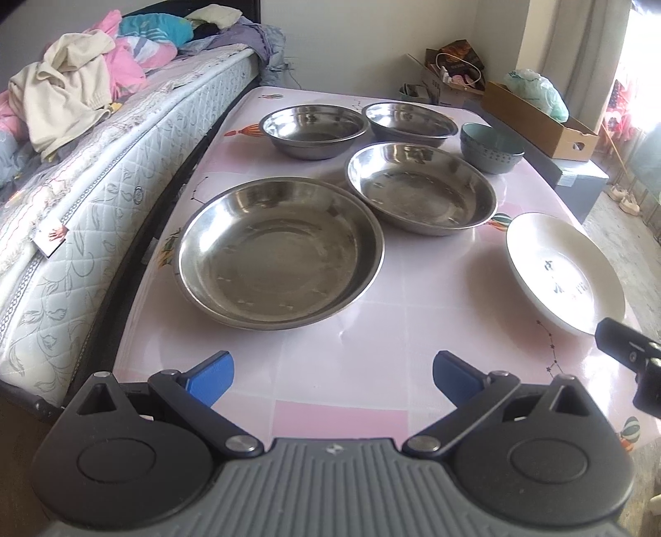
For a two-finger grasp, how wide is the largest steel dish at pixel (x=279, y=252)?
about 19.4 cm

How distant is the bed at pixel (x=95, y=165) from the pink desk at pixel (x=405, y=326)?
about 61.0 cm

